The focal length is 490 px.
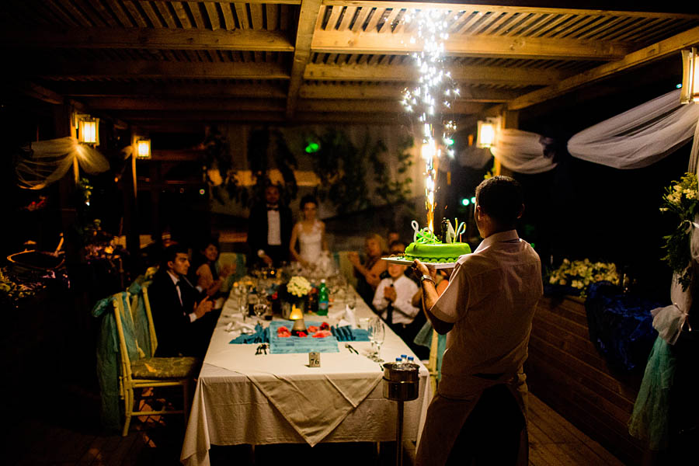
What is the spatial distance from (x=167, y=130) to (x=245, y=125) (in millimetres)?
1624

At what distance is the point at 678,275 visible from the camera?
2986mm

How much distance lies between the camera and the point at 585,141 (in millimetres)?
4270

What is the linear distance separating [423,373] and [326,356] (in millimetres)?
651

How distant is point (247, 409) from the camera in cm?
284

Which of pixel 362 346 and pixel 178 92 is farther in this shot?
pixel 178 92

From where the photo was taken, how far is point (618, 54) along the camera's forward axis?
4.05 m

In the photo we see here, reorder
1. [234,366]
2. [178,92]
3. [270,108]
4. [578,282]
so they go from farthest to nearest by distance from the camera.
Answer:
[270,108], [178,92], [578,282], [234,366]

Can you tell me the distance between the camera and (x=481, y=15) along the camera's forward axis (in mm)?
3508

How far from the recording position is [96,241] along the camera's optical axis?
288 inches

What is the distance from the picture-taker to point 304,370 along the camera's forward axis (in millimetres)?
2900

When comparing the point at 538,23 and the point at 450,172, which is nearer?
the point at 538,23

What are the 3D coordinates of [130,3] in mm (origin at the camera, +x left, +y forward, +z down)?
(1439, 3223, -1511)

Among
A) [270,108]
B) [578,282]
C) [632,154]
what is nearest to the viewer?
[632,154]

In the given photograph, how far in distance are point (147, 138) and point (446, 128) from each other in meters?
6.59

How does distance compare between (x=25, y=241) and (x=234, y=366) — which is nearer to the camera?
(x=234, y=366)

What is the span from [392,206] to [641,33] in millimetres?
5125

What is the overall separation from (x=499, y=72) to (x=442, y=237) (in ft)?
9.18

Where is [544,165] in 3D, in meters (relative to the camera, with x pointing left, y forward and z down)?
(-2.14, 5.37, -0.75)

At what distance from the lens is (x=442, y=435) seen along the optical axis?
7.07ft

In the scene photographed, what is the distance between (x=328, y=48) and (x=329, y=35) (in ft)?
0.32

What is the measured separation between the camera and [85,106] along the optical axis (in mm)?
6148

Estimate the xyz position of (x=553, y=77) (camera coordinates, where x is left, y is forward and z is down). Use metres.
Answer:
(-2.07, 4.98, -1.58)
